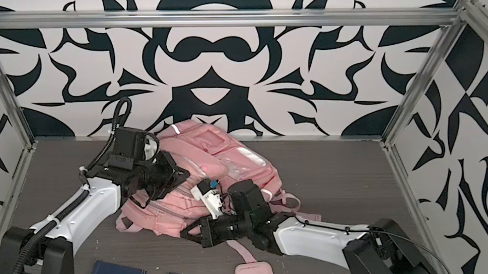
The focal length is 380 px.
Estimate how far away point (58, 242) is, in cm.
49.8
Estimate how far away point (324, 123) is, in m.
1.26
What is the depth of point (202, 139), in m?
1.17
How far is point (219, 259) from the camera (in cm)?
96.9
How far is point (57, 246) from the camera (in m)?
0.49
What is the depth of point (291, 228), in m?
0.68
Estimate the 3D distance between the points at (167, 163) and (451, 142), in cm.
76.0
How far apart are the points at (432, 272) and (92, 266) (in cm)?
71.2
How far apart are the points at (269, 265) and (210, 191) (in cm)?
25.2
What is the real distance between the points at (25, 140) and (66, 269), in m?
0.87
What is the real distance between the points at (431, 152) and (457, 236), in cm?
24.7
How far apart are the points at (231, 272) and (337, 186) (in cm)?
43.7
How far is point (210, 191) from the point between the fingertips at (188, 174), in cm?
8.7
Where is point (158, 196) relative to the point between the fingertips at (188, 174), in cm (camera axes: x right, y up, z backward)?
-6.6, -5.0, 6.4
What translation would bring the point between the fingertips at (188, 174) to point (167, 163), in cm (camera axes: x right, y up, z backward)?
-4.3, 2.1, 9.7
